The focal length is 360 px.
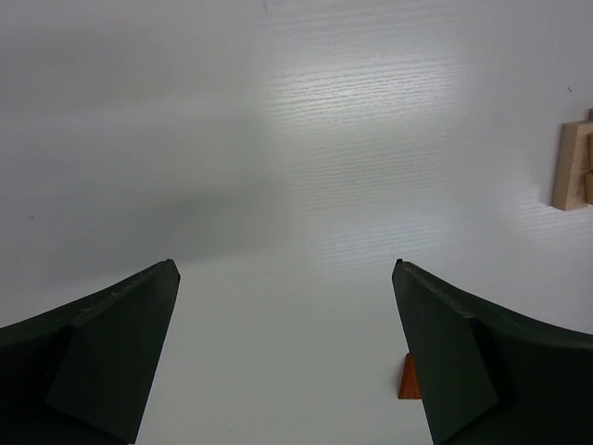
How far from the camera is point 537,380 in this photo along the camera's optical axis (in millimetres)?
59

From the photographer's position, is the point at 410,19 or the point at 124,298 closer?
the point at 124,298

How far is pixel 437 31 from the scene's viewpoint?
25.8cm

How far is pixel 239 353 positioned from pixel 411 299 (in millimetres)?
231

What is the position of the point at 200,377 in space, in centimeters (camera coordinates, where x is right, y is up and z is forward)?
(-8.7, -13.6, 31.7)

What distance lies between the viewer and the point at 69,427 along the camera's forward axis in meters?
0.08

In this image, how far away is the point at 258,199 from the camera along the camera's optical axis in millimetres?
273

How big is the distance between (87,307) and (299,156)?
0.645 feet

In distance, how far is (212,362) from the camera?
31.5 centimetres

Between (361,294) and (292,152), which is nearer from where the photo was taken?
(292,152)

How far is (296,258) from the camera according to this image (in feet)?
0.97

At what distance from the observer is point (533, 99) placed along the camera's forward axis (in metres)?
0.29

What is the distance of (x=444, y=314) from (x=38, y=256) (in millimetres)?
275

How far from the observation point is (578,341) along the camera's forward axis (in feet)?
0.21

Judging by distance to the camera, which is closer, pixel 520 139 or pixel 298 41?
pixel 298 41

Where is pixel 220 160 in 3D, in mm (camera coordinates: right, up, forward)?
(-56, 44, 258)

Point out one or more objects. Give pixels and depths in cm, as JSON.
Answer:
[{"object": "pale block", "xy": [574, 167], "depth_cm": 30.6}]

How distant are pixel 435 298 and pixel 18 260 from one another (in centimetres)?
28.1
